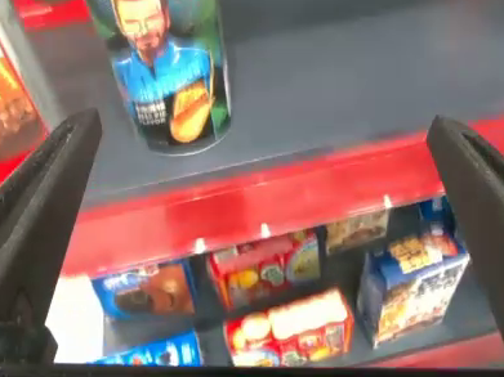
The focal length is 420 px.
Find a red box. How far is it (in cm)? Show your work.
Location: (291, 336)
Edges: (231, 353), (352, 317)
Apparent size = sqrt((352 - 231)^2 + (353 - 317)^2) = 126 px
Actual size ≈ 14.1 cm
Depth = focal length * actual size / apparent size = 420 * 14.1 / 126 = 47.0 cm
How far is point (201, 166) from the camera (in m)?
0.242
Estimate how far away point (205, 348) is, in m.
0.532
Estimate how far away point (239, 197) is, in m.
0.236
